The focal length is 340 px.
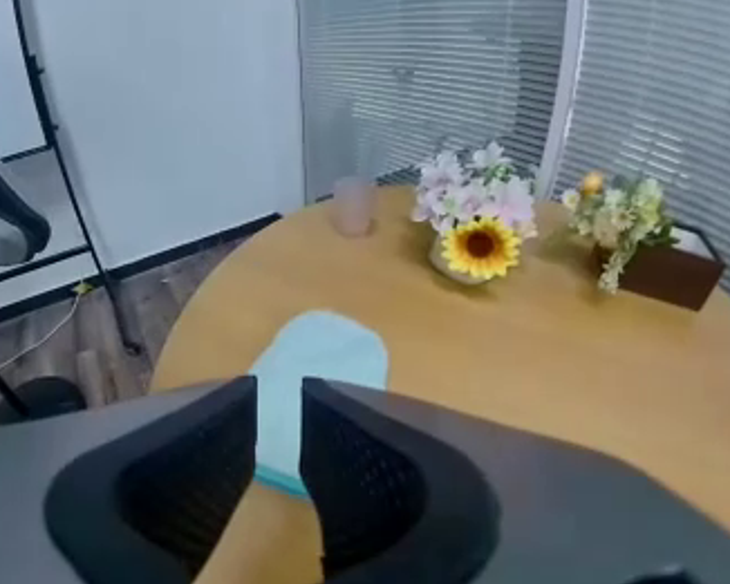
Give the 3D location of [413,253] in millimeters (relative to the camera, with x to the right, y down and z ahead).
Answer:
(84, -64, 597)

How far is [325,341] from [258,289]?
0.177 m

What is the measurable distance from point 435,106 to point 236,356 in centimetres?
97.3

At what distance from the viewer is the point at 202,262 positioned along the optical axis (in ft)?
5.629

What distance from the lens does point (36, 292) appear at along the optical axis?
3.962 ft

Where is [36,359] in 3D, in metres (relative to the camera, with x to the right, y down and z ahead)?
(-1.395, 0.381, 1.082)

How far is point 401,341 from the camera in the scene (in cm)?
44.8

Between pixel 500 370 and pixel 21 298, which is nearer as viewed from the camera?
pixel 500 370

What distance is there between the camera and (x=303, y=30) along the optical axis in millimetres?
1184

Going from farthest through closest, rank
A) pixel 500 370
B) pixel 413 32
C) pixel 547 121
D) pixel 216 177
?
pixel 216 177
pixel 413 32
pixel 547 121
pixel 500 370

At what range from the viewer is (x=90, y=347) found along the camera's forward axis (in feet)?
3.902

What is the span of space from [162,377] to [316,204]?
1.580 feet

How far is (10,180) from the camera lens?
0.144 m

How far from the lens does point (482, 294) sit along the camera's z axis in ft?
1.735

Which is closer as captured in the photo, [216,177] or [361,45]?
[361,45]

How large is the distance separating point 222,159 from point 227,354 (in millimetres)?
1504

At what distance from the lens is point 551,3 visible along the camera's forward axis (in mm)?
609

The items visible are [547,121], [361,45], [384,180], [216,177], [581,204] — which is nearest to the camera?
[581,204]

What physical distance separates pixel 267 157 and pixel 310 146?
0.351 meters

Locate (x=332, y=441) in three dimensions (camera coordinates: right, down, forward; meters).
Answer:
(-0.008, 0.044, 0.098)

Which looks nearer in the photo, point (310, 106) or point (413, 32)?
point (413, 32)

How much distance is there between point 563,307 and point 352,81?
111.5 cm

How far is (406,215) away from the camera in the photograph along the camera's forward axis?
0.701m
